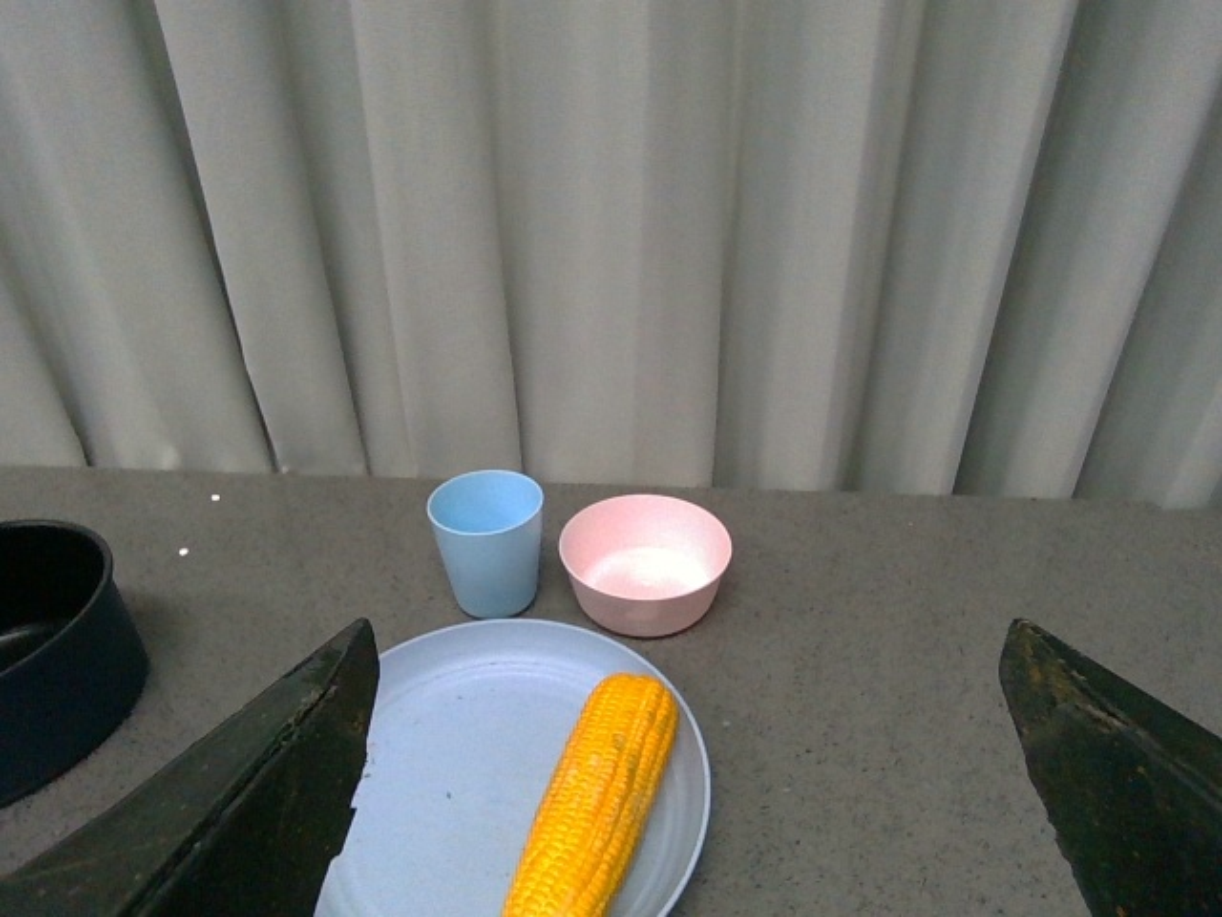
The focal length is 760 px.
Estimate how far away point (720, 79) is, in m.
0.52
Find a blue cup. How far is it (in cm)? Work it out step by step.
Position in the image: (484, 541)
Endpoints: (436, 544), (541, 544)
Apparent size = 541 − 436 = 105 px
Real size ≈ 6.9 cm
Depth = focal length × real size / apparent size = 760 × 6.9 / 105 = 49.9 cm
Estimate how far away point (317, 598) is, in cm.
55.4
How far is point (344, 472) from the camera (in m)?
0.70
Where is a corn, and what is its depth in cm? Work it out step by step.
Position in the image: (596, 793)
Endpoints: (548, 784), (644, 823)
Apparent size = √((644 − 548)² + (823 − 784)²) = 104 px
Real size ≈ 4.9 cm
Depth = focal length × real size / apparent size = 760 × 4.9 / 104 = 35.8 cm
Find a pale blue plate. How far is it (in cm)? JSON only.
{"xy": [440, 765], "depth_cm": 42.3}
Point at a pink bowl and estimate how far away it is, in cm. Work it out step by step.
Position in the image: (646, 560)
Endpoints: (564, 566), (728, 566)
Apparent size = 728 − 564 = 164 px
Real size ≈ 11.5 cm
Depth = focal length × real size / apparent size = 760 × 11.5 / 164 = 53.3 cm
